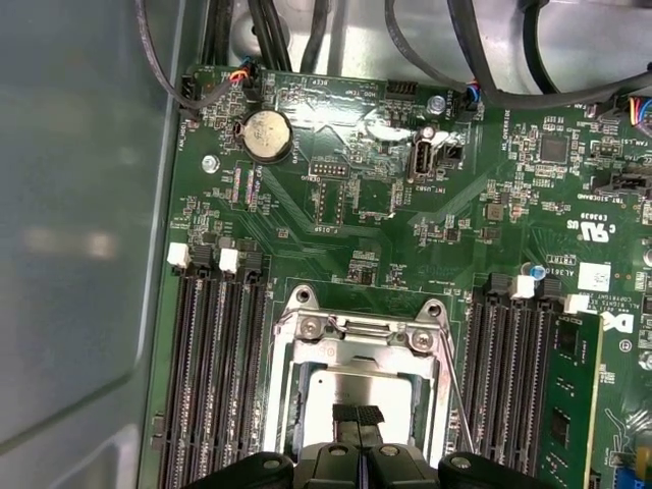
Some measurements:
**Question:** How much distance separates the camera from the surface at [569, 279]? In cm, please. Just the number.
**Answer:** 17.0

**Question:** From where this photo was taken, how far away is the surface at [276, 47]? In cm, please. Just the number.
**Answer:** 18.6

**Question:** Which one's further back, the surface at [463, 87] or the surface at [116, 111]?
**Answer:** surface at [463, 87]

